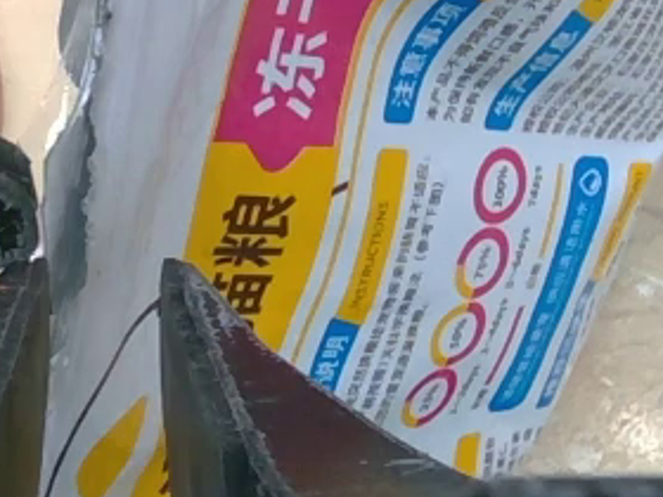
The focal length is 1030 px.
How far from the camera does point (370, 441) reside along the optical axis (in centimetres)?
8.9

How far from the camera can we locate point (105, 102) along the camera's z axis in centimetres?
14.2

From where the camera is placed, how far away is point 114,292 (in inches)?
6.23

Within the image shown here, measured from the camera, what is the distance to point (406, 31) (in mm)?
192

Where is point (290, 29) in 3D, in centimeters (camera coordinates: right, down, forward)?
(-0.7, -3.7, 17.2)

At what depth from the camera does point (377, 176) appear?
0.20 m

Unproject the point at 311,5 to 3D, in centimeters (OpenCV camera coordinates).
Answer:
(-0.4, -4.1, 17.3)

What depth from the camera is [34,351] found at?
0.12 metres

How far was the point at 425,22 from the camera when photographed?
7.68 inches

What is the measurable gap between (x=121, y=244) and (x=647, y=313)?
291mm

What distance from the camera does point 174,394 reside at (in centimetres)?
12.0

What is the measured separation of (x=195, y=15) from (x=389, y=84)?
2.05 inches
